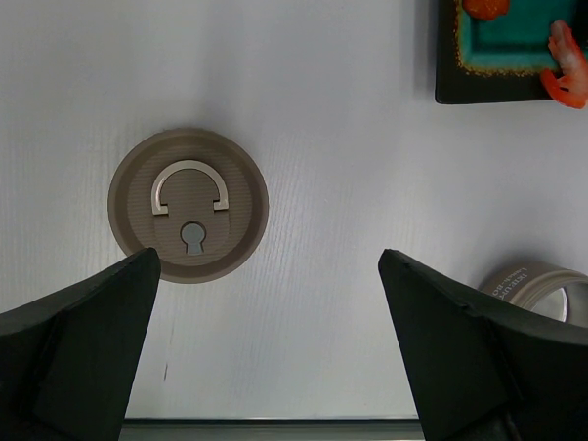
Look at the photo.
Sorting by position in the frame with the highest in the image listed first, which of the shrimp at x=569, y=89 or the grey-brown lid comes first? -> The shrimp.
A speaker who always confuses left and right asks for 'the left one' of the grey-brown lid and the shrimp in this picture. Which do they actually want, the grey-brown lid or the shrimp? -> The shrimp.
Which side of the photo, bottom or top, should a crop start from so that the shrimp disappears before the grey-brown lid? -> Top.
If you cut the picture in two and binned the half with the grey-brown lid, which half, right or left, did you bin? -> Left.
